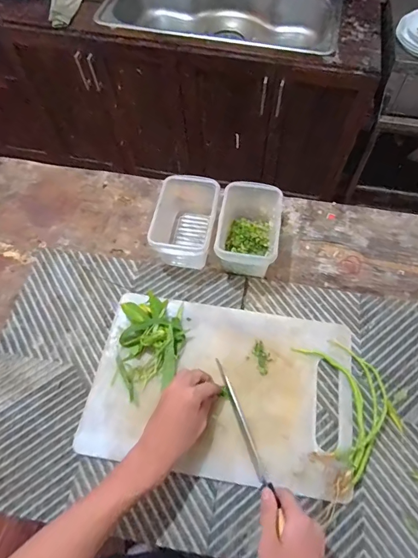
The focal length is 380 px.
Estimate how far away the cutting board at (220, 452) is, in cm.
58.9
